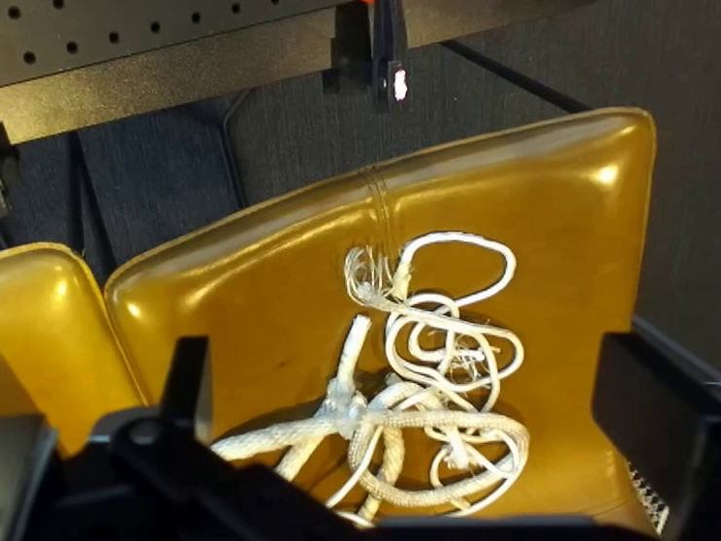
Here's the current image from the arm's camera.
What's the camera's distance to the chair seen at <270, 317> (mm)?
Along the camera's viewing axis, the chair seen at <270, 317> is 551mm out.
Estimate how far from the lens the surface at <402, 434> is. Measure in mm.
The surface at <402, 434> is at a depth of 659mm.
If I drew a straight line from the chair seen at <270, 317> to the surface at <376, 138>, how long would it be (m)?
Between the chair seen at <270, 317> and the surface at <376, 138>, the distance is 0.799m.
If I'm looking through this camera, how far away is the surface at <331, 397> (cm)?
The range from the camera to the surface at <331, 397> is 60.9cm.
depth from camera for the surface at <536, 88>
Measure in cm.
The distance from the camera to the surface at <536, 88> is 134.6cm.
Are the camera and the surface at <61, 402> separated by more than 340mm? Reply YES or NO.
YES
